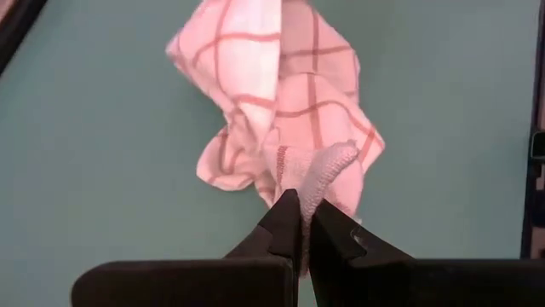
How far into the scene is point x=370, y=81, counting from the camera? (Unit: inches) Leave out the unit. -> 16.6
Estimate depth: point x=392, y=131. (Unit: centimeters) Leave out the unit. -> 40.8
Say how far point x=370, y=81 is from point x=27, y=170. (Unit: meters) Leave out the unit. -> 0.473
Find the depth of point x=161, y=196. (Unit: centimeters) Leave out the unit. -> 34.5
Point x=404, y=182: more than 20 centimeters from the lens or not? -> Yes
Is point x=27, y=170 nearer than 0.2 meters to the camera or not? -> No
